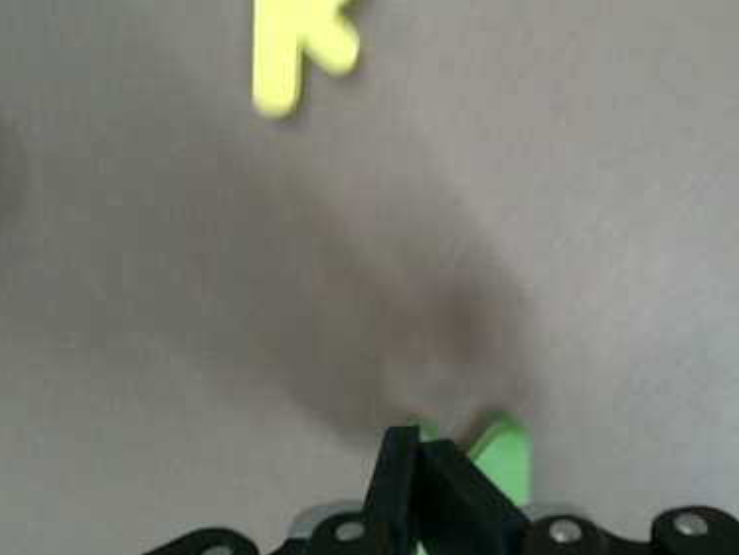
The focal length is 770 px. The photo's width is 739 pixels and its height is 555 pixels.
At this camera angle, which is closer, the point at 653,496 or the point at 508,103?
the point at 508,103

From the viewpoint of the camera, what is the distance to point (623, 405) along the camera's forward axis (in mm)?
175

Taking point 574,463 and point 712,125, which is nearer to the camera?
point 712,125

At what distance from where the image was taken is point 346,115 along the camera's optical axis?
0.163 meters

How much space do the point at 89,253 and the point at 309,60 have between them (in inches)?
2.47

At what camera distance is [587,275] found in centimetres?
16.8

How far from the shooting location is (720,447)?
0.177 m

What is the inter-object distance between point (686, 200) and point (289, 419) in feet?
0.335

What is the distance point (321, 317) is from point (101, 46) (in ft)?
0.238

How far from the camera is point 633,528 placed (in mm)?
183

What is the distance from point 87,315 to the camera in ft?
0.579

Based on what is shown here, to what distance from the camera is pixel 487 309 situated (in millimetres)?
171

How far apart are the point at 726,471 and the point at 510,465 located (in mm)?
54

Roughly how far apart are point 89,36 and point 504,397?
0.387 feet

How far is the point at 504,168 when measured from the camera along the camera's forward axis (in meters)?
0.163

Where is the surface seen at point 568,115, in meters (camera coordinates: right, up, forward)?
(0.043, 0.035, 0.160)

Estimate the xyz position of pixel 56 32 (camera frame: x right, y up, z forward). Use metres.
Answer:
(-0.063, 0.050, 0.162)

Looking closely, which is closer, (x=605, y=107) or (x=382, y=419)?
(x=605, y=107)

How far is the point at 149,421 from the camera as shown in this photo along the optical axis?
18.2 cm

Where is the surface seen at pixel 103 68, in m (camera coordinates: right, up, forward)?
(-0.054, 0.043, 0.163)

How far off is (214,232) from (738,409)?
0.127 metres
